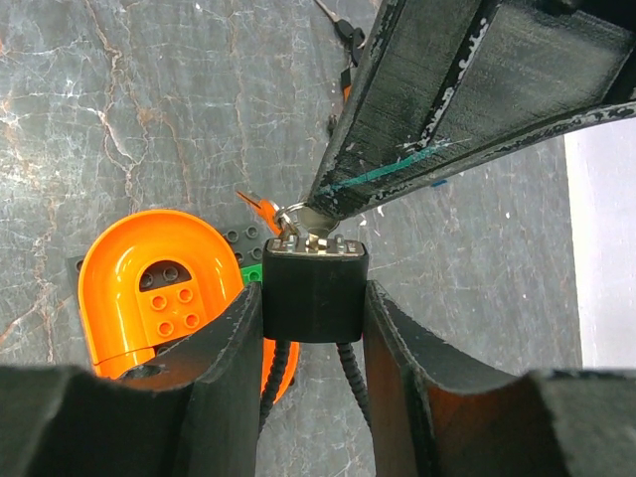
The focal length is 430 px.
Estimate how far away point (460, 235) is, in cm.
46.1
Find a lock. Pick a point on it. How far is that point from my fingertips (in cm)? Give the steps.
Where the fingertips would meet: pixel (315, 288), depth ≈ 15.0 cm
Lock: pixel (314, 288), depth ≈ 13.4 cm
Forward = object depth - fingertip depth = 13.4 - 15.0 = -1.6 cm
Right of the fingertips ≈ 0.0 cm
Down from the fingertips ≈ -0.2 cm
Straight-line distance = √(forward² + right² + down²) = √((-1.6)² + 0.0² + (-0.2)²) = 1.6 cm
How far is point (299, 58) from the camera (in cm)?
38.0
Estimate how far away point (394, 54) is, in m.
0.107
